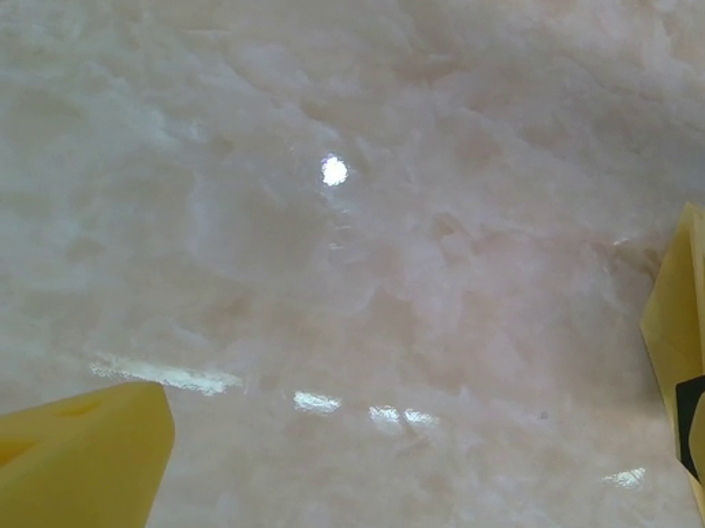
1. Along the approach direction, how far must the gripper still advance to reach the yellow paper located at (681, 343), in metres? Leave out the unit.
0.155
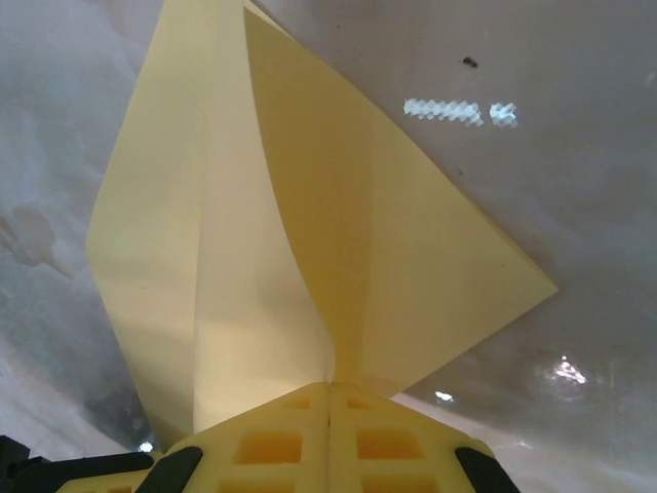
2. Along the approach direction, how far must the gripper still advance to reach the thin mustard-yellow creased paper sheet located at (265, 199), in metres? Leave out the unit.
0.019
